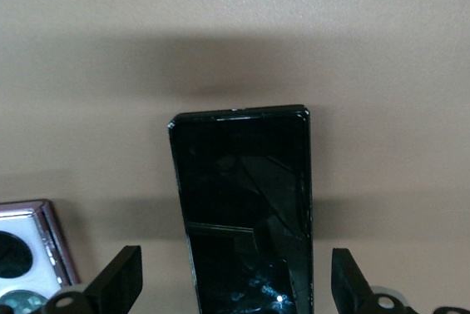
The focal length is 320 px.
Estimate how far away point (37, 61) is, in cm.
15.5
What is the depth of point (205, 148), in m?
0.159
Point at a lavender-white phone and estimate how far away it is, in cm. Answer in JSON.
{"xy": [22, 250], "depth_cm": 17.5}
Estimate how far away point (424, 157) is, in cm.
17.7
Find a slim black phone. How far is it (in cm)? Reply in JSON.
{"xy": [243, 204], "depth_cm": 16.9}
